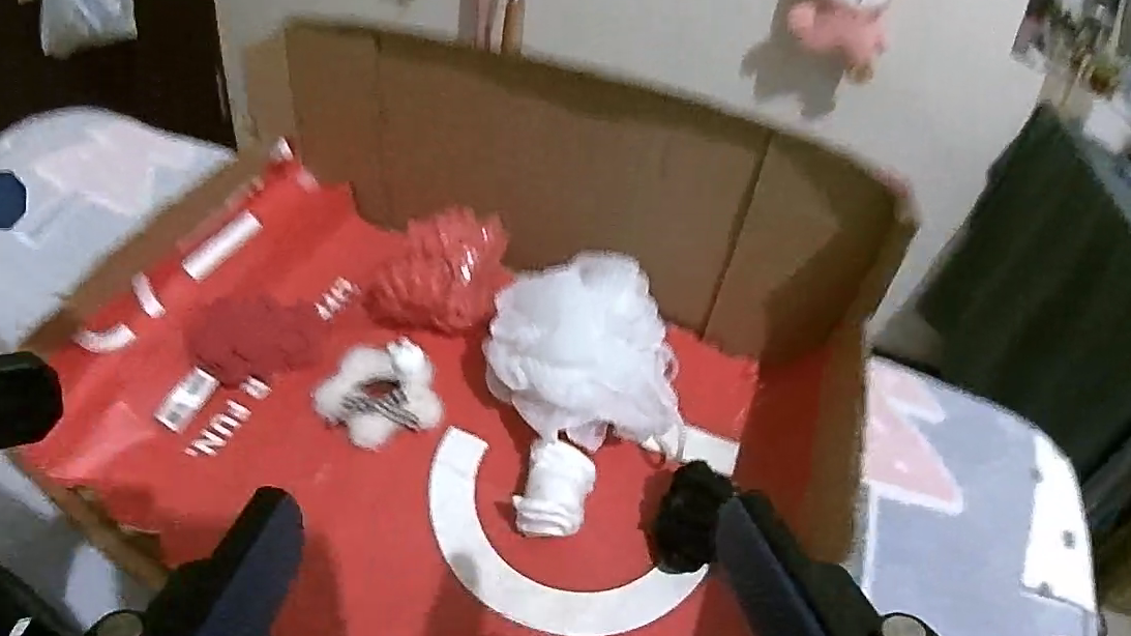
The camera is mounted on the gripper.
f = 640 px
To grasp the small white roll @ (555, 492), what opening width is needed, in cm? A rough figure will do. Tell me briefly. The small white roll @ (555, 492) measures 3 centimetres across.
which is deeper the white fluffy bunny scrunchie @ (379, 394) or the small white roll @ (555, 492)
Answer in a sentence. Between the small white roll @ (555, 492) and the white fluffy bunny scrunchie @ (379, 394), the one that lies farther from the camera is the white fluffy bunny scrunchie.
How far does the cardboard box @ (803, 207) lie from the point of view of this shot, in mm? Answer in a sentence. The distance from the camera to the cardboard box @ (803, 207) is 282 millimetres.
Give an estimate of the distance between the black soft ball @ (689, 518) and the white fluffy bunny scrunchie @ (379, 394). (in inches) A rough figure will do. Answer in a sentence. The Euclidean distance from the black soft ball @ (689, 518) to the white fluffy bunny scrunchie @ (379, 394) measures 6 inches.
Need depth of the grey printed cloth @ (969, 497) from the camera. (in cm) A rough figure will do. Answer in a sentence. The estimated depth of the grey printed cloth @ (969, 497) from the camera is 29 centimetres.
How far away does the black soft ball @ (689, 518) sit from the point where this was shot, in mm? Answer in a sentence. In this image, the depth of the black soft ball @ (689, 518) is roughly 254 millimetres.
